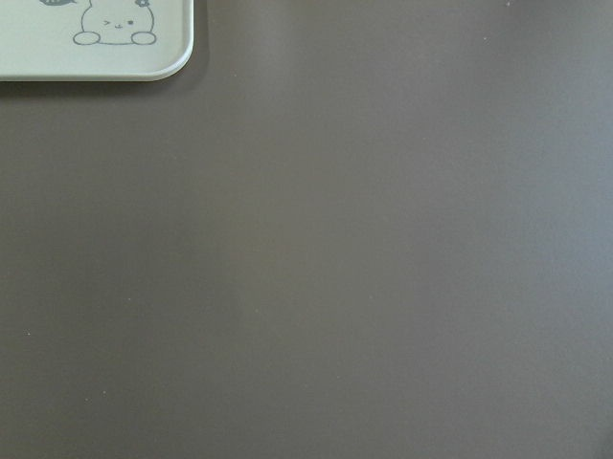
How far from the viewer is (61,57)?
12.79 inches

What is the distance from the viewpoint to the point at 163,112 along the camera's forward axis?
323mm

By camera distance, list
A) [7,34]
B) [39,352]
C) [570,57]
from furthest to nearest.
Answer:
[570,57], [7,34], [39,352]

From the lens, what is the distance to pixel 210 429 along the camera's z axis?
273 mm

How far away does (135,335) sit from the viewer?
0.927 feet

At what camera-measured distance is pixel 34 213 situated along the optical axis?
0.295m

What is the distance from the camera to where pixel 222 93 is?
13.05 inches

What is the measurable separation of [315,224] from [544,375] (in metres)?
0.186

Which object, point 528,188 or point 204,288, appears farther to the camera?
point 528,188

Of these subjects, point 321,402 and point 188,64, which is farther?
point 188,64

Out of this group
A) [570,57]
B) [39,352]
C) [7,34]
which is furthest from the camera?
[570,57]

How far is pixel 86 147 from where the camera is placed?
311mm

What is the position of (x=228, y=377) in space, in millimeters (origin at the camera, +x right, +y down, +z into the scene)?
(-50, 92, 281)

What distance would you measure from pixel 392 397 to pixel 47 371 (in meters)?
0.216

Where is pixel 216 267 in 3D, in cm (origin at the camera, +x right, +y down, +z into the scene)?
(-6.0, 2.4, 29.8)

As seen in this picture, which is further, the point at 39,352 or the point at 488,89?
the point at 488,89

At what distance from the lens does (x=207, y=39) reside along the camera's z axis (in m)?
0.342

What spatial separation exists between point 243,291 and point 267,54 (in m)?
0.184

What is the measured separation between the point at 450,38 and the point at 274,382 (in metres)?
0.301

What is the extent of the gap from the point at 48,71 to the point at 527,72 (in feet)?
1.211

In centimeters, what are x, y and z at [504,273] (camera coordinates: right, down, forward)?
(14.0, 3.0, 31.7)

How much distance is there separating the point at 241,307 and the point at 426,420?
0.459 ft

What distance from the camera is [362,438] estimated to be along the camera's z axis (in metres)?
0.280
